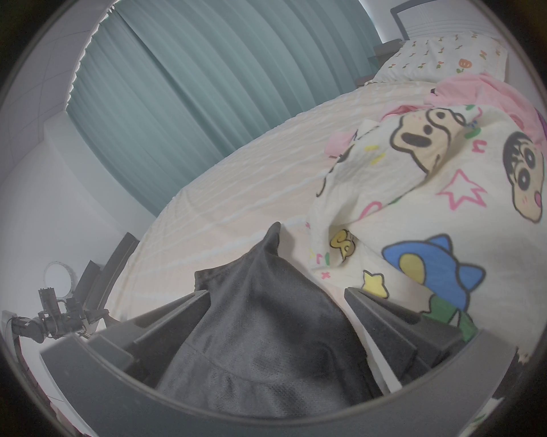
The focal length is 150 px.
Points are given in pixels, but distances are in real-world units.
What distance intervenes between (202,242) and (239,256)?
4.92 inches

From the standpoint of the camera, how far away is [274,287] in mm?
108

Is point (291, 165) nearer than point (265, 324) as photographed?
No

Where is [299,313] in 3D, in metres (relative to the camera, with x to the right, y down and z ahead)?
(0.018, 0.065, 0.089)

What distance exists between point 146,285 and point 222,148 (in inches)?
49.28

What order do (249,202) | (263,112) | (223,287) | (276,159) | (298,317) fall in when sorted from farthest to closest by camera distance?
1. (263,112)
2. (276,159)
3. (249,202)
4. (223,287)
5. (298,317)

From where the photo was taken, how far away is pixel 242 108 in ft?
3.256

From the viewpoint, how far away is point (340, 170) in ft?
0.232

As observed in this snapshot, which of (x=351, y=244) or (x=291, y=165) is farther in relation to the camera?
(x=291, y=165)

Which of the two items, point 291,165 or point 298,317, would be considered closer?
point 298,317

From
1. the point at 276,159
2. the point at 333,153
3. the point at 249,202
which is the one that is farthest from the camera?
the point at 276,159

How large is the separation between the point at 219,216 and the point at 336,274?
26.7 cm

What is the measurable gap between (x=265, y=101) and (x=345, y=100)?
73.2 cm

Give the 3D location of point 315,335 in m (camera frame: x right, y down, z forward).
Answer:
(0.026, 0.073, 0.075)

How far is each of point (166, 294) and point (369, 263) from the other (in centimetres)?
31.0

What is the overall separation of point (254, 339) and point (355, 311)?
7.5cm

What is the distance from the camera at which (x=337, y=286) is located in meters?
0.102

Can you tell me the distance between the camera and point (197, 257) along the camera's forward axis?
0.240 m

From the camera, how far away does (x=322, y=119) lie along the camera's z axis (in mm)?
405

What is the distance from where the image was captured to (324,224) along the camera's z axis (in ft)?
0.257

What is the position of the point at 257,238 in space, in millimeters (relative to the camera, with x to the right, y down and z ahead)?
(-21, 26, 191)

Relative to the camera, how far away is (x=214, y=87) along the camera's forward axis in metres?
0.864

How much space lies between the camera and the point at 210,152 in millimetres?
1257
